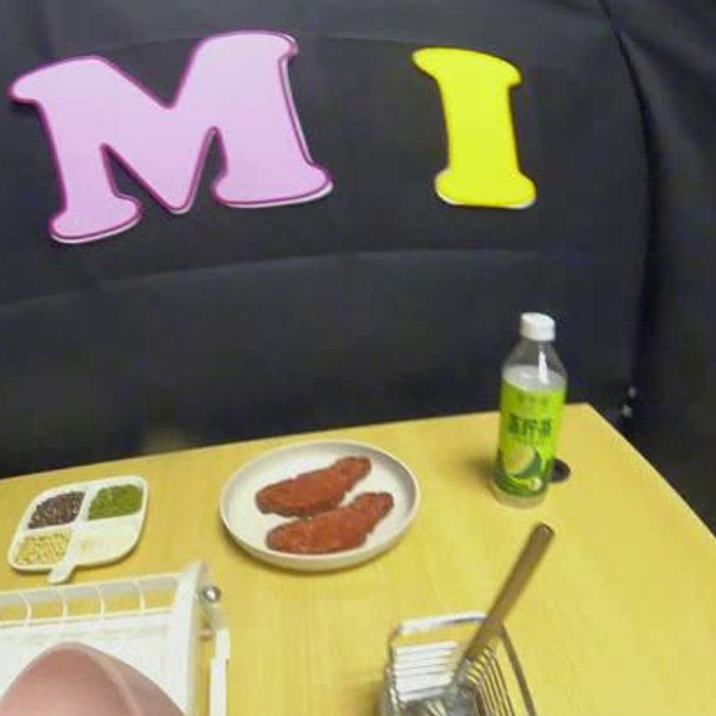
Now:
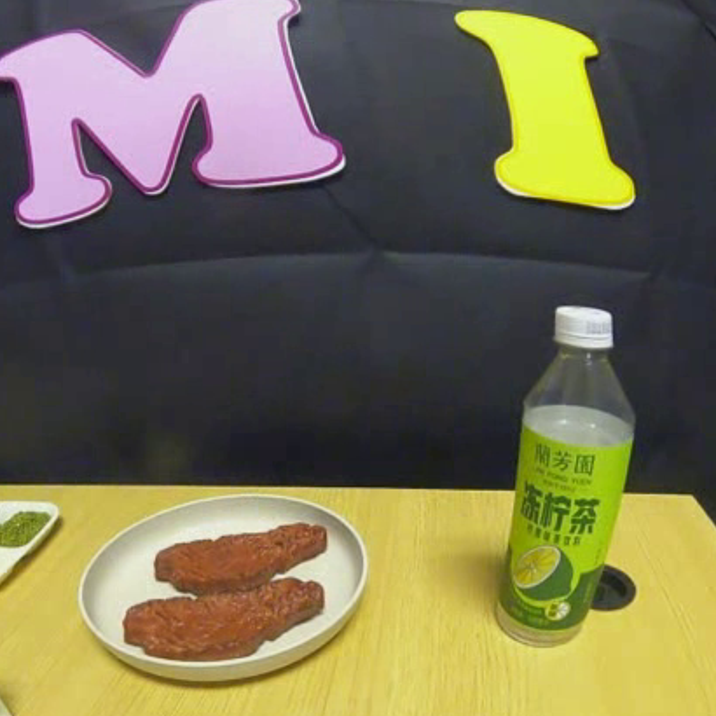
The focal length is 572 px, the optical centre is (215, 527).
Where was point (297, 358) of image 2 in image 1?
[296, 337]
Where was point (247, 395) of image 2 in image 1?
[259, 369]
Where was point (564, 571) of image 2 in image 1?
[537, 461]
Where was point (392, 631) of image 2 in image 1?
[438, 512]
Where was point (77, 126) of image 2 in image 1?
[106, 151]
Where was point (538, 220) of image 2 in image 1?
[466, 219]
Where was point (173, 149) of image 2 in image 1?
[195, 175]
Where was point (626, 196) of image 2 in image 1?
[529, 197]
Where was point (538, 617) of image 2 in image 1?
[525, 490]
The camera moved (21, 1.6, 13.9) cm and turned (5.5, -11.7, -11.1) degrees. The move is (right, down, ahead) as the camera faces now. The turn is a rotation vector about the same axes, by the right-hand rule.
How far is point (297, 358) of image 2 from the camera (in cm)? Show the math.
Match in image 1: (296, 337)
Lens distortion: too large to triangulate
Depth ≈ 53.9 cm
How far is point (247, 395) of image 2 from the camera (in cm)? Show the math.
Match in image 1: (259, 369)
Lens distortion: too large to triangulate
Depth ≈ 57.1 cm
